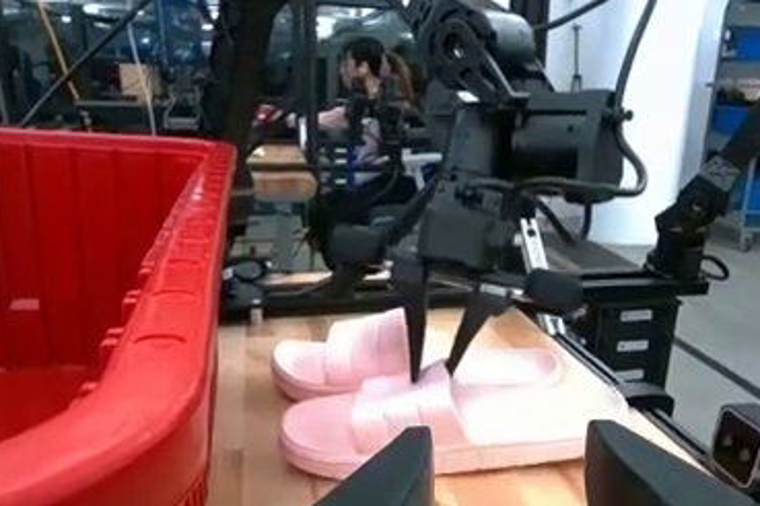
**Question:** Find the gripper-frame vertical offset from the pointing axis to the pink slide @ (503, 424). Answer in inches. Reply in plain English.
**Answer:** The up/down move of the end effector in its own frame that lines it up with the pink slide @ (503, 424) is 7.1 in down.

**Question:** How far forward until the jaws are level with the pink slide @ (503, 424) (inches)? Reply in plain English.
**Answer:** Along the tool axis, the pink slide @ (503, 424) sits beyond the tool tip by 14.2 in.

